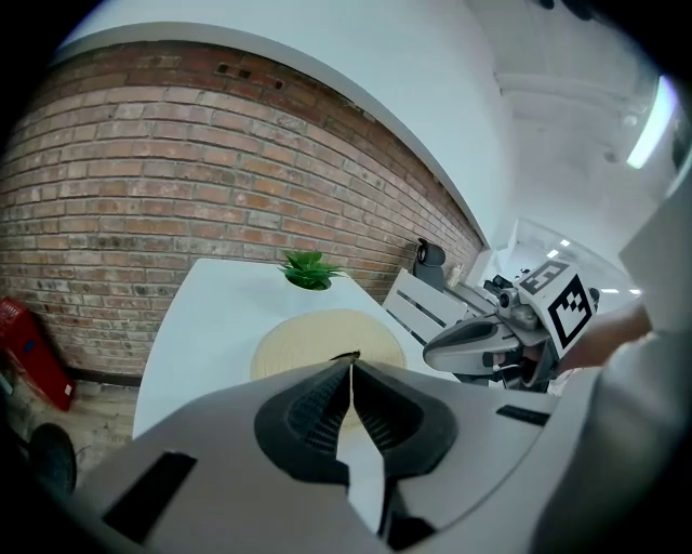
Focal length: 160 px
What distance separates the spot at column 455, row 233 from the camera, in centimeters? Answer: 139.3 centimeters
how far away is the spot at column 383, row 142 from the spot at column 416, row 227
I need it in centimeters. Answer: 57.6 centimeters
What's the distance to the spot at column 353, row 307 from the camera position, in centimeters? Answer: 51.6 centimeters
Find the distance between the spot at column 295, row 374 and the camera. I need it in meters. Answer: 0.080 meters
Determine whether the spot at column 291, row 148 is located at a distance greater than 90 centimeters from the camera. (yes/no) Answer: No
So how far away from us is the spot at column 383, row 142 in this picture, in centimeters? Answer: 61.5 centimeters
